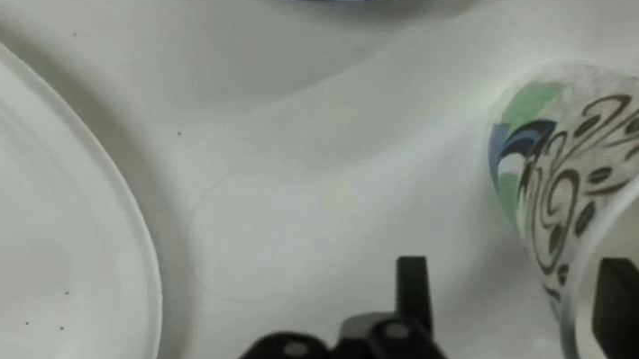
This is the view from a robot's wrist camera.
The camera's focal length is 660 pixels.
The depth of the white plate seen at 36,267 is 10 inches.
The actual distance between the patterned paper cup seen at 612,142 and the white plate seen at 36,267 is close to 8 inches.
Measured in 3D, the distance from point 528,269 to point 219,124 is 6 inches.
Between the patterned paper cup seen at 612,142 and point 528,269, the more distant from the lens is point 528,269.
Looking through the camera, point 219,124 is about 9 inches away.
